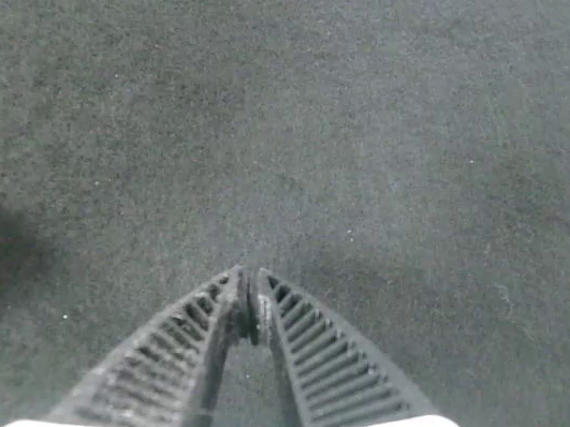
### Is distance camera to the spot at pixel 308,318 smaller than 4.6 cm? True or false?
False

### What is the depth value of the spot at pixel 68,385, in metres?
Looking through the camera, the spot at pixel 68,385 is about 0.145 m away.

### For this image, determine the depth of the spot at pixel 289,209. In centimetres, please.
Looking through the camera, the spot at pixel 289,209 is about 17.0 cm away.

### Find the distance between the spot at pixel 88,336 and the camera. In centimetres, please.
The distance between the lens and the spot at pixel 88,336 is 15.0 cm.

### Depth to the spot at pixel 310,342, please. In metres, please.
From where the picture was taken, the spot at pixel 310,342 is about 0.105 m away.

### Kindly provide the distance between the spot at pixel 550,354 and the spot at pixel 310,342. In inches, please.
The spot at pixel 550,354 and the spot at pixel 310,342 sit about 4.0 in from each other.

